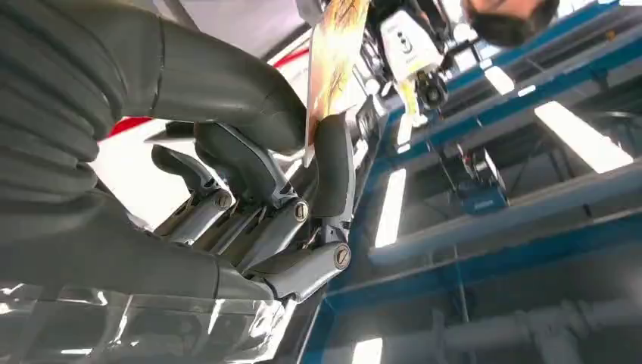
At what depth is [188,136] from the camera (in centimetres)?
130.9

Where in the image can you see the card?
(334,60)

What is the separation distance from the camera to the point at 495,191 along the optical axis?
2104 mm

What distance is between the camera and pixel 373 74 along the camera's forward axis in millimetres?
2094

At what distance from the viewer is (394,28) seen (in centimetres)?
186.3

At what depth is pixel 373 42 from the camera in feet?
6.51

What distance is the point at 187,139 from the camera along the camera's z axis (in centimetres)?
130.5
